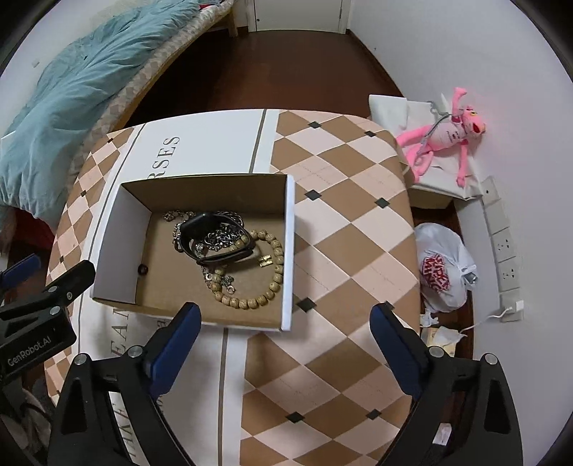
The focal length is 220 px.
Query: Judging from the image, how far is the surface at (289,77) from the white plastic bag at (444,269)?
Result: 1239 millimeters.
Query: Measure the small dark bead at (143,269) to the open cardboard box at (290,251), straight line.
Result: 179 millimeters.
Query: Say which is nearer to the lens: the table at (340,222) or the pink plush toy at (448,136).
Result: The table.
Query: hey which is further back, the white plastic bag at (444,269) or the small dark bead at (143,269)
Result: The white plastic bag.
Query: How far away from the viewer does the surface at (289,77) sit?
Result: 1023 millimeters.
